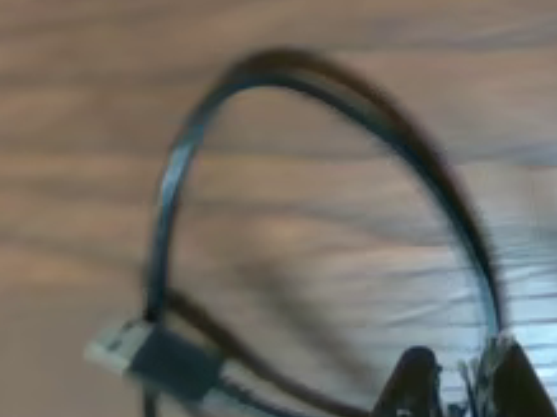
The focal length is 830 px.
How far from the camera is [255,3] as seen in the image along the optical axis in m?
0.197

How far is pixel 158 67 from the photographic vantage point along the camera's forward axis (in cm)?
21.7

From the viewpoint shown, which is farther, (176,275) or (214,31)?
(176,275)

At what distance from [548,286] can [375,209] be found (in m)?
0.044

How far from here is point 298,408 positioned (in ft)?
0.730

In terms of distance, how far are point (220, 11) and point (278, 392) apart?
0.099 meters

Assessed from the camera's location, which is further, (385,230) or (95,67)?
(95,67)

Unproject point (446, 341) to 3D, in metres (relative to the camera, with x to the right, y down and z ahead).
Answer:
(0.040, 0.031, 0.194)

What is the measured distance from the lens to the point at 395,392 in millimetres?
89

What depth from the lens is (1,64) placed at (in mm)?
245

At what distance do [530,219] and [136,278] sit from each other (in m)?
0.114

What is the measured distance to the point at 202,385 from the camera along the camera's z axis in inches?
9.23

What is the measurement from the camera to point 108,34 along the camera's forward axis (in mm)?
222

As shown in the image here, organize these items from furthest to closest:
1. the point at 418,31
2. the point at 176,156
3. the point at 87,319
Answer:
1. the point at 87,319
2. the point at 176,156
3. the point at 418,31

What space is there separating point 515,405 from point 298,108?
0.124 m

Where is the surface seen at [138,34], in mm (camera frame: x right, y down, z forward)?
(-35, -45, 217)

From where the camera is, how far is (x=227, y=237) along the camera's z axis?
0.220 meters

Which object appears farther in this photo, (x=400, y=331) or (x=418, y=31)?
(x=400, y=331)

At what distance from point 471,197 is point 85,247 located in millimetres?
117

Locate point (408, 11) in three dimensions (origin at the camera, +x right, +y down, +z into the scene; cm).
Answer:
(2.8, -4.3, 17.7)

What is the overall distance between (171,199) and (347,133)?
0.184 ft

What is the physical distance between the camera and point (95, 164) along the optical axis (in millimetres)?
237

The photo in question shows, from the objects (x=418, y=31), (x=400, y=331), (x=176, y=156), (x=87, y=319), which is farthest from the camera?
(x=87, y=319)
